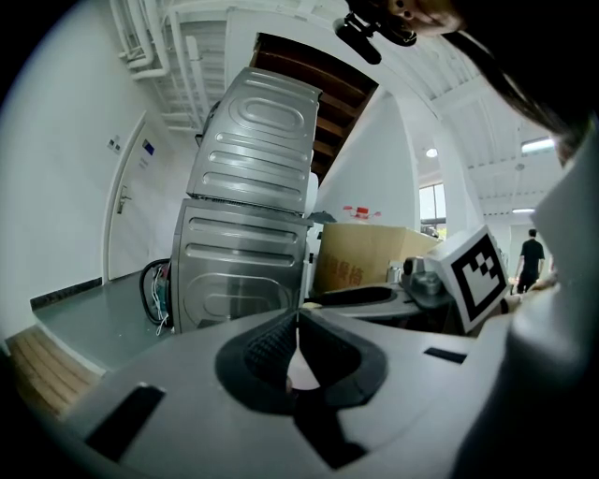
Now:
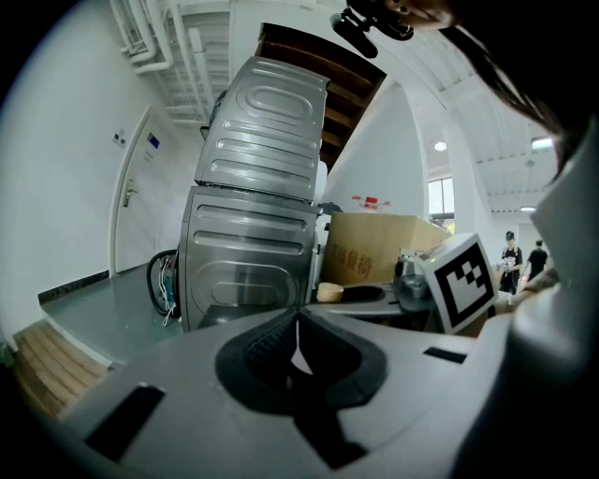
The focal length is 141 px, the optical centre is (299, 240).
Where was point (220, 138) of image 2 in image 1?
[212, 151]
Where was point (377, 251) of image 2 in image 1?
[367, 262]
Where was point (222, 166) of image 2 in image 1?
[214, 179]
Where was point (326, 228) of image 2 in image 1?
[318, 237]
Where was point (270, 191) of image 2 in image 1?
[261, 204]
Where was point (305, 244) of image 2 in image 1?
[296, 256]
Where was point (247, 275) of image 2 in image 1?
[240, 287]
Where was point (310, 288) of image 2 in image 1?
[302, 298]
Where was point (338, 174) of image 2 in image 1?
[330, 183]
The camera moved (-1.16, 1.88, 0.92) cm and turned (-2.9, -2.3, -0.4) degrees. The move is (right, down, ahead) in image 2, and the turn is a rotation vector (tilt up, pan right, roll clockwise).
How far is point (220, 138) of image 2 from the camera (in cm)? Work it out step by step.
In image 1: (212, 151)
Lens distortion: too large to triangulate
Depth by eye ≈ 42.9 cm
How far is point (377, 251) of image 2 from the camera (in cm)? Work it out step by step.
In image 1: (367, 262)
Lens distortion: too large to triangulate
Depth by eye ≈ 51.8 cm
